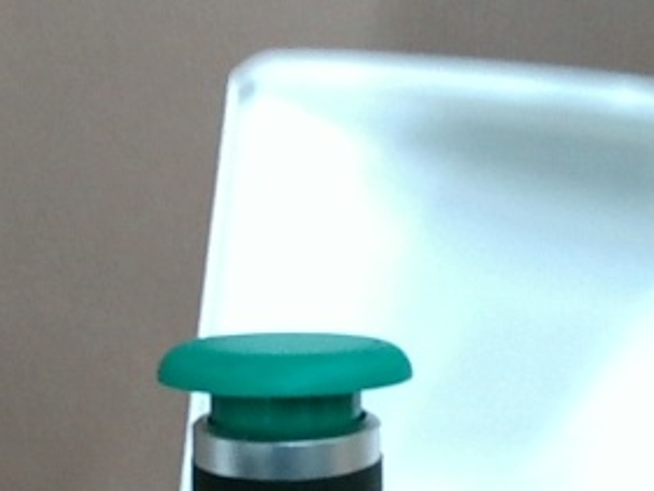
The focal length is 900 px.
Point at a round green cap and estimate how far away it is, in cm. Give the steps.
Pixel: (287, 382)
Endpoints: (173, 387), (378, 387)
Size in pixels = 378 - 173 = 205 px
True size ~ 3.2 cm
Distance = focal length * true size / size in pixels = 900 * 3.2 / 205 = 14.0 cm
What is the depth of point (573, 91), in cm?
26.3
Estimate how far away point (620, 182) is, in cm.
26.7
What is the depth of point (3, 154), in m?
0.30
